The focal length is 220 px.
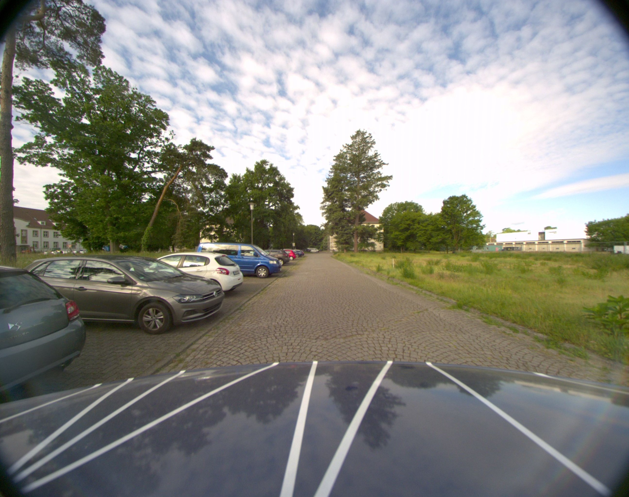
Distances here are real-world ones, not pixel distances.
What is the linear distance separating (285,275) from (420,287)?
346 inches

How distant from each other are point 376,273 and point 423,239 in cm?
4163

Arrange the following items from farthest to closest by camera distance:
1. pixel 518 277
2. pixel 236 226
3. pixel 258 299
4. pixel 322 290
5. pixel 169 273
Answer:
1. pixel 236 226
2. pixel 518 277
3. pixel 322 290
4. pixel 258 299
5. pixel 169 273

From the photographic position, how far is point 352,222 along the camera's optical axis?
186 ft

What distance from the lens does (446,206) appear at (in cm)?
4086

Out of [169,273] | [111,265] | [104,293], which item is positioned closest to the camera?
[104,293]

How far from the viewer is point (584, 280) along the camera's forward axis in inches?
389

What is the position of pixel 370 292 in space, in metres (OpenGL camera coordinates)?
(2.11, -1.59, -8.54)

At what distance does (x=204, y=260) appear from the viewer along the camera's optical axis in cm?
726

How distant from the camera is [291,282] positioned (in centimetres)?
1144

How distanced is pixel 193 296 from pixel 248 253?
31.3 ft

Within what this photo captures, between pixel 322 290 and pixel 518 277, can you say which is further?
pixel 518 277

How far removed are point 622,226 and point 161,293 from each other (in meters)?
134

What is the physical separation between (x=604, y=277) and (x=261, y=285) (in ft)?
51.6

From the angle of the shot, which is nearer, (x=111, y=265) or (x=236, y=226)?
(x=111, y=265)

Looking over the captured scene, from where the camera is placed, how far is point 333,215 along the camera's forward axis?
173ft

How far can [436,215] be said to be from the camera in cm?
5116

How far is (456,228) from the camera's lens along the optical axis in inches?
1674

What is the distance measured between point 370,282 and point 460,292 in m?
4.40

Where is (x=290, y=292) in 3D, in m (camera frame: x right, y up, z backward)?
(-1.00, -1.63, -8.71)

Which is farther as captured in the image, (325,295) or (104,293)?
(325,295)

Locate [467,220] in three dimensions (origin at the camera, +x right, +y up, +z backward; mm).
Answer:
(27941, 5583, -40556)

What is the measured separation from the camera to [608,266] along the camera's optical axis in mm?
12183
